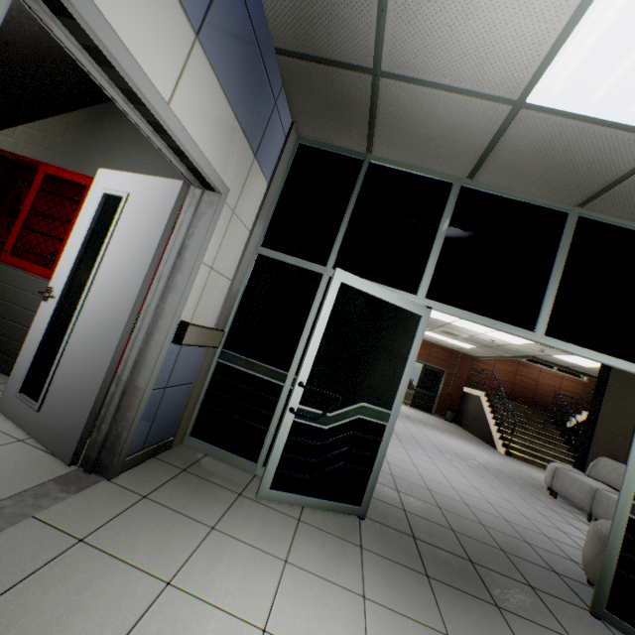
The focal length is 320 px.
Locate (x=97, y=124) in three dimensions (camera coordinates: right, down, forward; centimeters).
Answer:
(-237, -208, 343)

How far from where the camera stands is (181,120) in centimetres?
173

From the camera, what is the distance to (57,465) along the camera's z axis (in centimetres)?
209

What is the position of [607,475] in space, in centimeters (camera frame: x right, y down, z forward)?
(548, 299, 599)

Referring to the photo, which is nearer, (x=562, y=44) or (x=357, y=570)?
(x=562, y=44)

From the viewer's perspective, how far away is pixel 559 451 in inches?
421

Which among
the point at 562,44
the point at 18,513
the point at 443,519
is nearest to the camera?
the point at 18,513

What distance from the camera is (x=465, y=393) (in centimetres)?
1495

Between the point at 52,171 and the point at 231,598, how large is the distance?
3818 mm

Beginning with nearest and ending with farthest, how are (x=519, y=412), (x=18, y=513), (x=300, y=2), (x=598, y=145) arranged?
(x=18, y=513) < (x=300, y=2) < (x=598, y=145) < (x=519, y=412)

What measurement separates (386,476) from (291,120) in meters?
4.28

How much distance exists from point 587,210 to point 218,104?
3258mm

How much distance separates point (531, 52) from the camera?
1.82 meters

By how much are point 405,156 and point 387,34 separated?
115cm

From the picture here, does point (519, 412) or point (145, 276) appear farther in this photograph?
point (519, 412)

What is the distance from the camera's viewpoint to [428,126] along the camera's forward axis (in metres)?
2.60

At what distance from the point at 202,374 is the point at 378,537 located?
2.05m

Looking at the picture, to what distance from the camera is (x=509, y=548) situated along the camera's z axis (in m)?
3.26

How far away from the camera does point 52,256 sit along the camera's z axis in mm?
3234

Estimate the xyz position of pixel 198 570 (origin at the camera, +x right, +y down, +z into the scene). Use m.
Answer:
(-0.62, 1.32, 1.66)

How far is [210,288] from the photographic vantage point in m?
2.65

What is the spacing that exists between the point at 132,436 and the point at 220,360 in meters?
1.06

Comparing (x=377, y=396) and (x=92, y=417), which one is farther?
(x=377, y=396)
